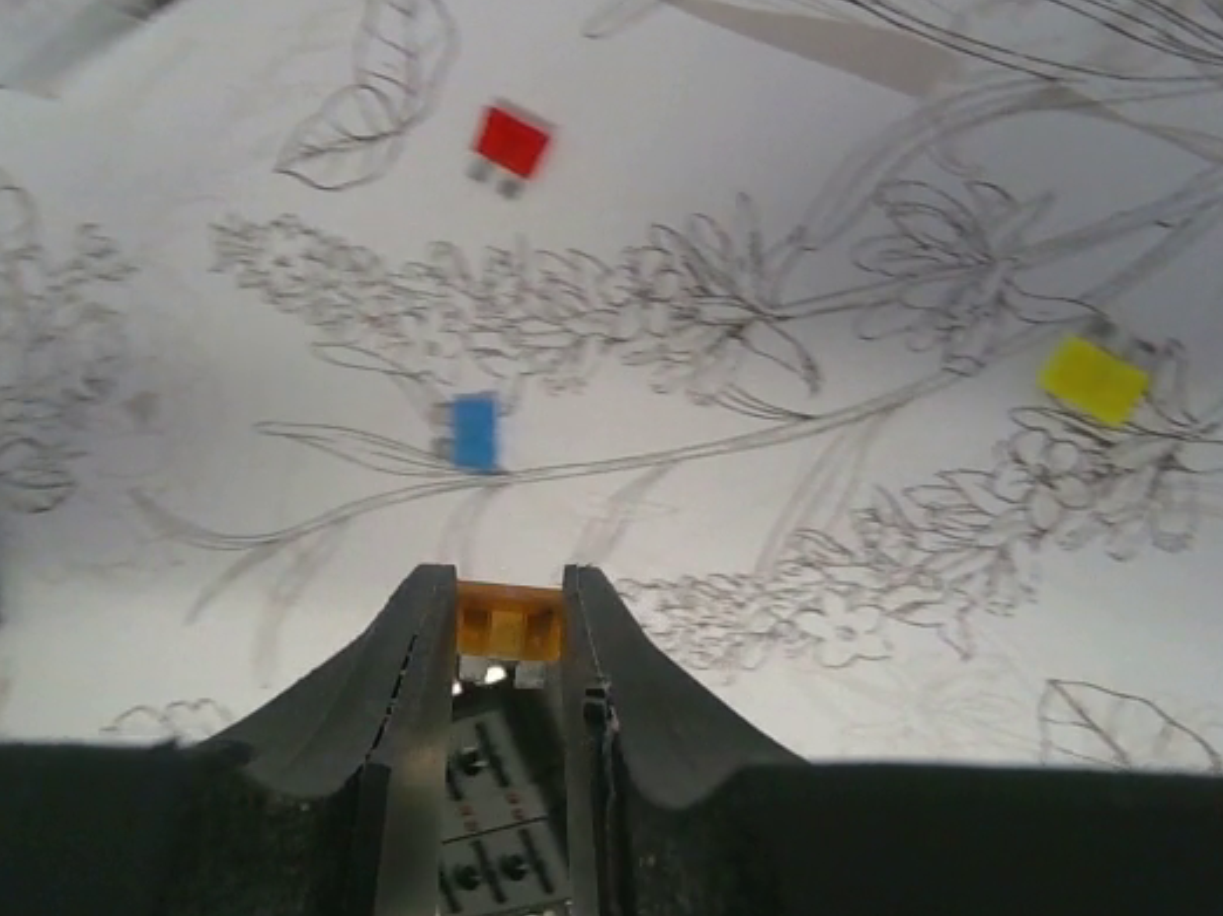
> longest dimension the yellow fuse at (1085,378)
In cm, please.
around 1.9cm
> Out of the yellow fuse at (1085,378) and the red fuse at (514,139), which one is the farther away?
the red fuse
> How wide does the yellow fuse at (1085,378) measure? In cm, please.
around 1.4cm
